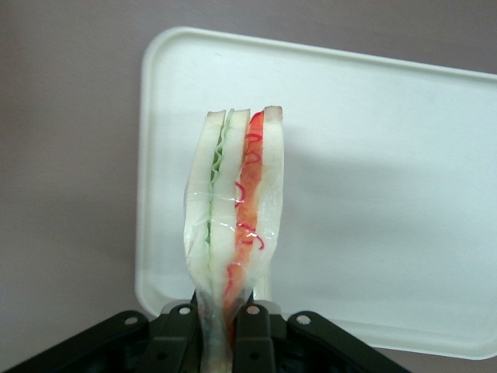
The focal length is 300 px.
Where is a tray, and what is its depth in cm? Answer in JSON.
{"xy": [388, 140], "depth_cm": 25.4}
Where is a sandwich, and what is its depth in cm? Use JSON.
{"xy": [232, 232], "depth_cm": 13.1}
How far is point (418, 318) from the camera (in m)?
0.306
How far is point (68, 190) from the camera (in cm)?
27.8
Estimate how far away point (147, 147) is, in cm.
26.3
